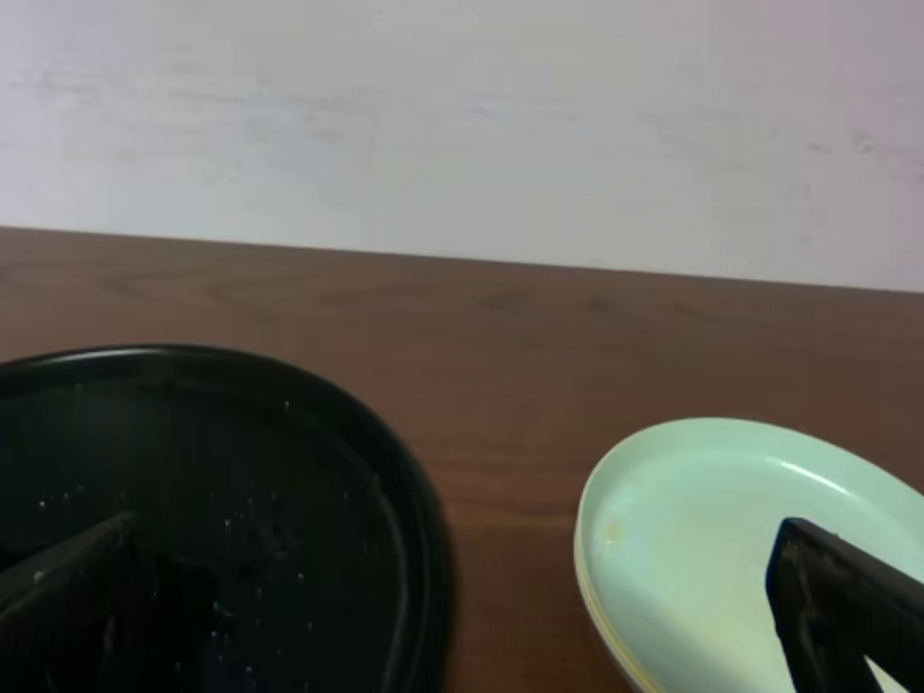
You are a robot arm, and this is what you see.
Q: If the gripper were to line up with the pale mint round plate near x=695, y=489, would it shift left or right?
A: right
Q: Teleop check — nudging the hand 0.1 metres forward, would it still be short of the pale mint round plate?
A: Yes.
